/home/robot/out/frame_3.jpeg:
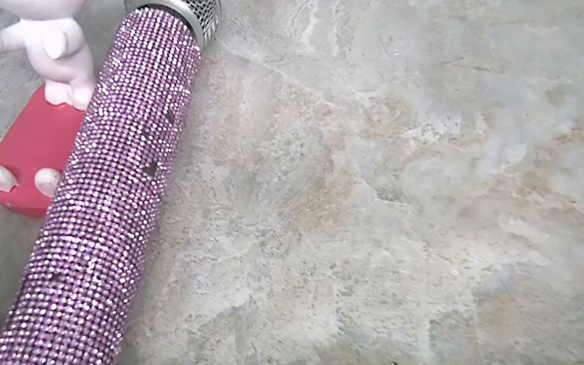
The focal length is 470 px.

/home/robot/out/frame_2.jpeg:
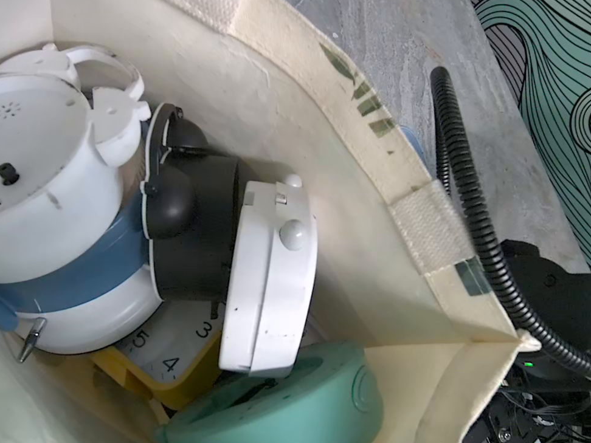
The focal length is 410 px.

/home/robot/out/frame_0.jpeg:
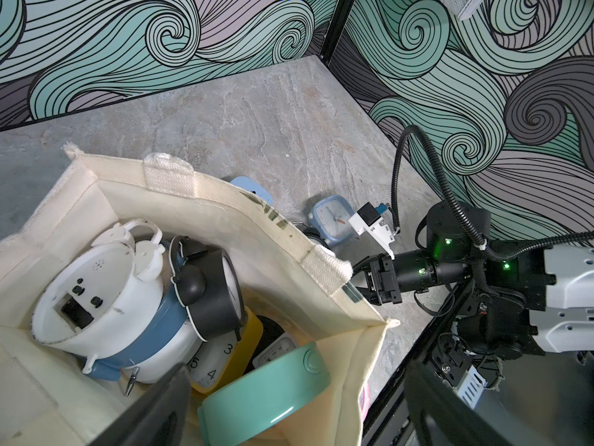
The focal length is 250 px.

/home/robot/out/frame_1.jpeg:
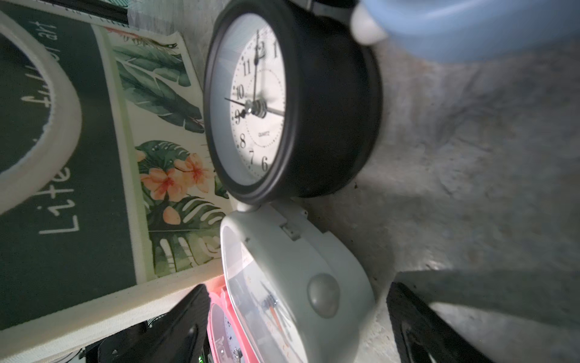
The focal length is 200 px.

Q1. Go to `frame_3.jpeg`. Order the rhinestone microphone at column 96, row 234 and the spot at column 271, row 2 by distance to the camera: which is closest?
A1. The rhinestone microphone at column 96, row 234.

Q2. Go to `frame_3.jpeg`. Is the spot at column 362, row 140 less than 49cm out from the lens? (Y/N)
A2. Y.

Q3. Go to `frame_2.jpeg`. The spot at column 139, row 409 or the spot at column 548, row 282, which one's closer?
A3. The spot at column 548, row 282.

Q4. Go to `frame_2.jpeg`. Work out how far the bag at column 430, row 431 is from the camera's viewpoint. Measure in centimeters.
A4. Approx. 17.7cm.

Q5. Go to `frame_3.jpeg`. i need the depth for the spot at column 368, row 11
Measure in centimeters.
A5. Approx. 31.0cm.

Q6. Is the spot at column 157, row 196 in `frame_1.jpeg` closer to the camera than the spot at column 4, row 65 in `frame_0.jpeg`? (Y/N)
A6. Y.

